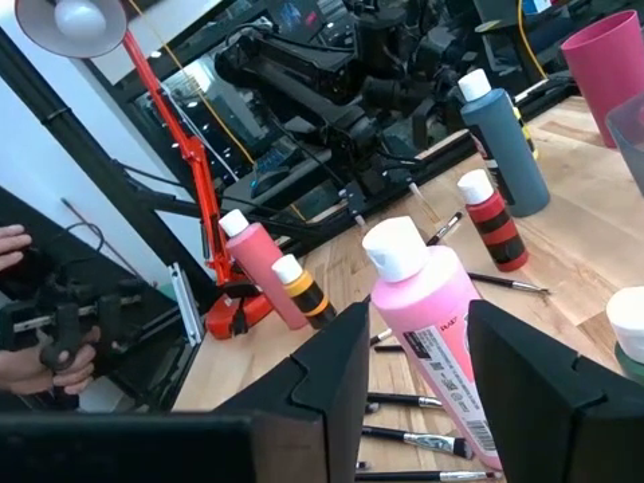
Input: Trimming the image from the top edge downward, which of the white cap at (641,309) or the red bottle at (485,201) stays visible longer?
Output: The white cap.
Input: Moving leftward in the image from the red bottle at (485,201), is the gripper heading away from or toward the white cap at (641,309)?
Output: Away from.
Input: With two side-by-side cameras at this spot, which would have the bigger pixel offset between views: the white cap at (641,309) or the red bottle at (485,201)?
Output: The white cap.
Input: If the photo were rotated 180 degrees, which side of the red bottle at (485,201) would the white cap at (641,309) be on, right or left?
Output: Left.
